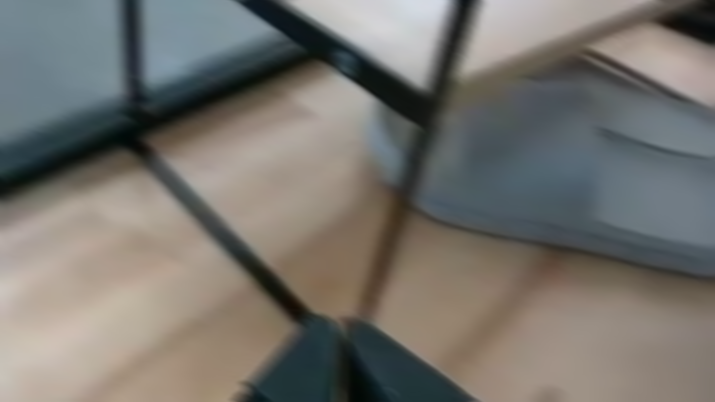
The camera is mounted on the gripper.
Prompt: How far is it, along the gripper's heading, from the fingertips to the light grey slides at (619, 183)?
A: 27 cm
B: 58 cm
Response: A: 27 cm

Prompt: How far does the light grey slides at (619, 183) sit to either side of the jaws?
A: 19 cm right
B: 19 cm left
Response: A: 19 cm right

